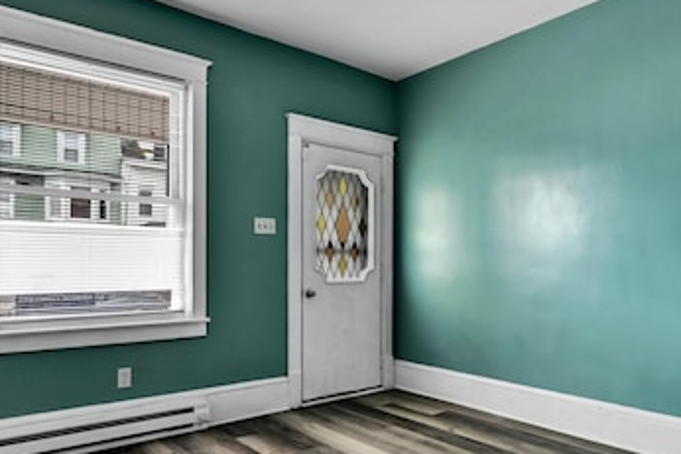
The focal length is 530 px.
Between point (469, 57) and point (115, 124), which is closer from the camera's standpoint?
point (115, 124)

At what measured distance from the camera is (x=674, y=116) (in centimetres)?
290

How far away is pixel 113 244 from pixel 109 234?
7 centimetres

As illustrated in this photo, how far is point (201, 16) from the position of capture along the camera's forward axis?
391 centimetres

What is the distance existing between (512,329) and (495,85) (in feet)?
6.09

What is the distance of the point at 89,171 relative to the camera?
3.43 m

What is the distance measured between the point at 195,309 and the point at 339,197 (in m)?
1.52

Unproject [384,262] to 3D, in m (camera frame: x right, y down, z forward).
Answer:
(0.42, 0.33, 4.76)

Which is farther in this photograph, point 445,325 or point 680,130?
point 445,325

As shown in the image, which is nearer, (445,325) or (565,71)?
(565,71)

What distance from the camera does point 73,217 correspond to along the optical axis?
3.36 metres

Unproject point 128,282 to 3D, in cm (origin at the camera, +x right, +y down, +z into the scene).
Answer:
(-132, 37, 353)

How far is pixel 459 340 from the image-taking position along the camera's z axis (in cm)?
415

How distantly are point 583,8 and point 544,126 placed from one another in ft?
2.54

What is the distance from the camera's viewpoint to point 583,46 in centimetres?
342

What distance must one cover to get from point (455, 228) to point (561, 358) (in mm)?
1358

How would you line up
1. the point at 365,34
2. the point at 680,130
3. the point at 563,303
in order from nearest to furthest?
the point at 680,130
the point at 563,303
the point at 365,34

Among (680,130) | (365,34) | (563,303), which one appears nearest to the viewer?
(680,130)

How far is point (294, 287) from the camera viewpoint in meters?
4.19

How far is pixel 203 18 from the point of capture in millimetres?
3932

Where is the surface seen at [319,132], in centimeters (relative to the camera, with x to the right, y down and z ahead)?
(-14, -74, 439)

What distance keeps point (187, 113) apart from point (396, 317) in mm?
2412

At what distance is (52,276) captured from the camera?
3.27 meters
